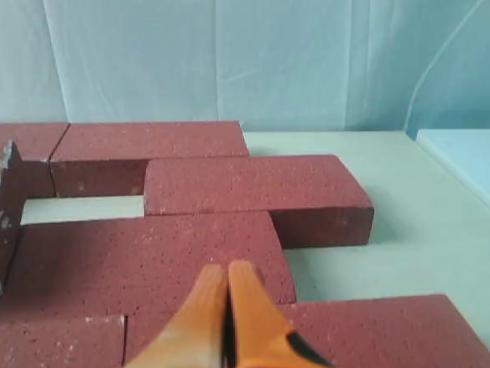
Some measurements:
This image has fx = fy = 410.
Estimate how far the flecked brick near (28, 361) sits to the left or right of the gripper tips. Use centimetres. That's 12.2 centimetres left.
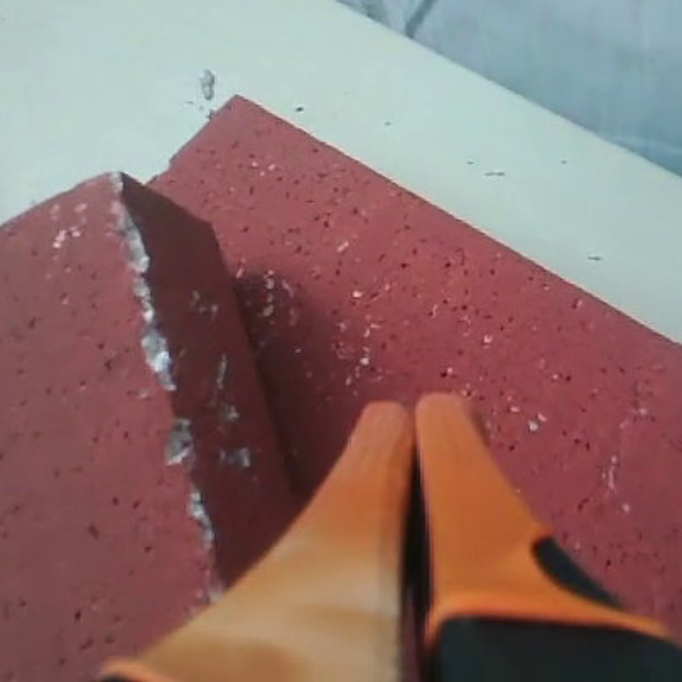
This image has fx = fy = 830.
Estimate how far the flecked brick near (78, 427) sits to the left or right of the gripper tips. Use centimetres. That's 7.2 centimetres left.
